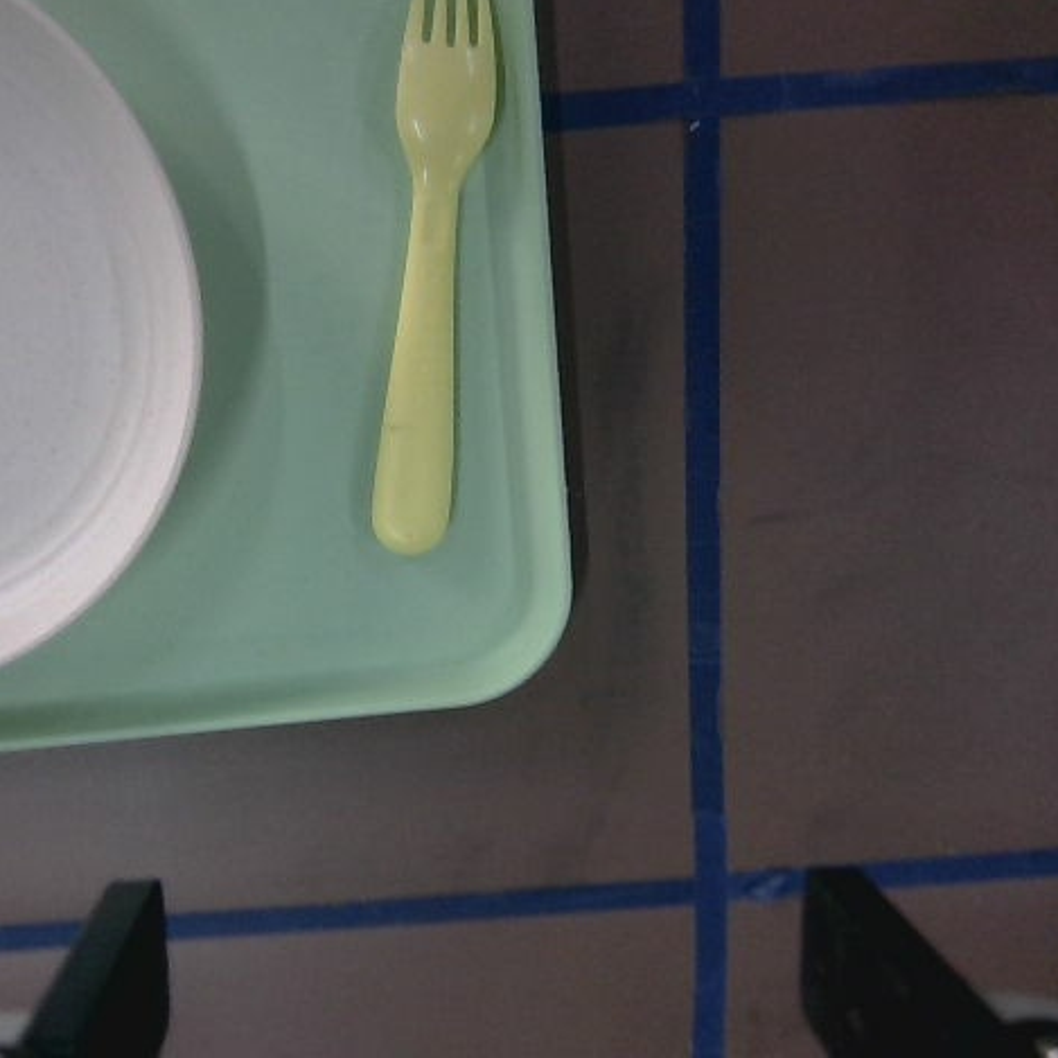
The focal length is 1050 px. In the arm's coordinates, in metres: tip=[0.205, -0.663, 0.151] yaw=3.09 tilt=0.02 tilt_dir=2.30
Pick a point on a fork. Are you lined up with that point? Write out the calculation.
Fork: pixel (447, 55)
Where the gripper would land: (438, 656)
Gap right in the picture ≈ 0.004 m
Gap up in the picture ≈ 0.164 m
Picture right, in the arm's axes = (cos(yaw), sin(yaw)) = (cos(3.09), sin(3.09)) = (-0.999, 0.052)
Picture up, in the arm's axes = (-sin(yaw), cos(yaw)) = (-0.052, -0.999)
Move = gap right × picture right + gap up × picture up = 0.004 × (-0.999, 0.052) + 0.164 × (-0.052, -0.999) = (-0.013, -0.164) m
Goal = tip + move = (0.205, -0.663) + (-0.013, -0.164) = (0.192, -0.827) m
Distance to move = √((-0.013)² + (-0.164)²) = 0.165 m
Lined up (within 0.02 m)? 0.165 ≥ 0.02, so no
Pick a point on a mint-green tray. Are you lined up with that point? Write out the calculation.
Mint-green tray: pixel (262, 607)
Where the gripper would land: (438, 656)
Gap right in the picture ≈ -0.052 m
Gap up in the picture ≈ 0.016 m
Picture right, in the arm's axes = (cos(yaw), sin(yaw)) = (cos(3.09), sin(3.09)) = (-0.999, 0.052)
Picture up, in the arm's axes = (-sin(yaw), cos(yaw)) = (-0.052, -0.999)
Move = gap right × picture right + gap up × picture up = -0.052 × (-0.999, 0.052) + 0.016 × (-0.052, -0.999) = (0.051, -0.019) m
Goal = tip + move = (0.205, -0.663) + (0.051, -0.019) = (0.256, -0.682) m
Distance to move = √(0.051² + (-0.019)²) = 0.054 m
Lined up (within 0.02 m)? 0.054 ≥ 0.02, so no
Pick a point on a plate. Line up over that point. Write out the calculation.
Plate: pixel (12, 296)
Where the gripper would land: (438, 656)
Gap right in the picture ≈ -0.114 m
Gap up in the picture ≈ 0.106 m
Picture right, in the arm's axes = (cos(yaw), sin(yaw)) = (cos(3.09), sin(3.09)) = (-0.999, 0.052)
Picture up, in the arm's axes = (-sin(yaw), cos(yaw)) = (-0.052, -0.999)
Move = gap right × picture right + gap up × picture up = -0.114 × (-0.999, 0.052) + 0.106 × (-0.052, -0.999) = (0.108, -0.112) m
Goal = tip + move = (0.205, -0.663) + (0.108, -0.112) = (0.313, -0.775) m
Distance to move = √(0.108² + (-0.112)²) = 0.156 m
Lined up already (within 0.02 m)? 0.156 ≥ 0.02, so no
